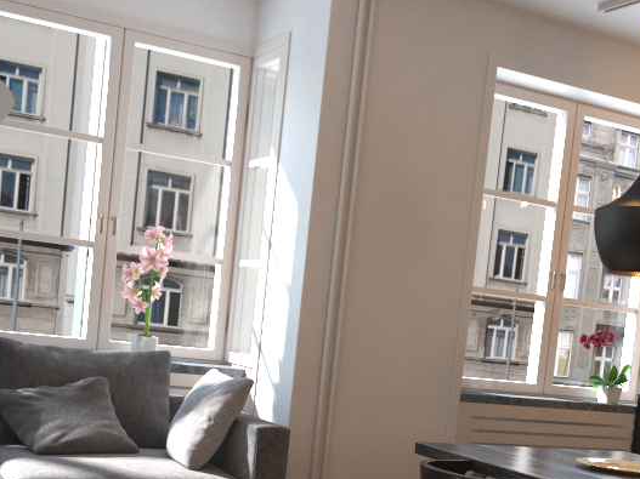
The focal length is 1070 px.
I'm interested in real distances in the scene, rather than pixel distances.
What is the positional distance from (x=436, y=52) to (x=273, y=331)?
1.59m

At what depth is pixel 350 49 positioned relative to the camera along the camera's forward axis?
5.27 metres

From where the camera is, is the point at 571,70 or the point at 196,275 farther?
the point at 196,275

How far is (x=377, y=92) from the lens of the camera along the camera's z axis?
5322mm

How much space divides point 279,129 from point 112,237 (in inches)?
40.7

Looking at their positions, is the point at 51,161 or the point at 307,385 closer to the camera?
the point at 307,385

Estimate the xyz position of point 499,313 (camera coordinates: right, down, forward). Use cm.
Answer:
(889, 360, 5286)

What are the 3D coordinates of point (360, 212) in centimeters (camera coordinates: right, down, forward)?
(20, -13, 527)

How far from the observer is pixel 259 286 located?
5.61 metres

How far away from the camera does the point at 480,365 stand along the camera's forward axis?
52.4 metres

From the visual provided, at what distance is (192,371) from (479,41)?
7.27ft

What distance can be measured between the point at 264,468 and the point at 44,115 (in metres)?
55.6

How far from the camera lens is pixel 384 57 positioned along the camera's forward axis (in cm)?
534

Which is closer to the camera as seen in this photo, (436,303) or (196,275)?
(436,303)

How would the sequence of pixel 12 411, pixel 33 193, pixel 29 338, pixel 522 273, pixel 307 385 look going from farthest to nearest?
pixel 33 193 → pixel 522 273 → pixel 29 338 → pixel 307 385 → pixel 12 411

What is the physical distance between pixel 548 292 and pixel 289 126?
68.4 inches

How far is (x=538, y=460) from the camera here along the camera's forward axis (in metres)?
3.92

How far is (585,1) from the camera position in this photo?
5368mm

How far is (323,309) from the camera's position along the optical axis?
5.18 metres

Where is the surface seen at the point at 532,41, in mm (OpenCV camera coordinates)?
(1105, -1016, 5708)

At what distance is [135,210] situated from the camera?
55.5 metres

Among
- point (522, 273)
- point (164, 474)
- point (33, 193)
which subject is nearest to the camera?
point (164, 474)

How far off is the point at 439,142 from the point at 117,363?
191 centimetres
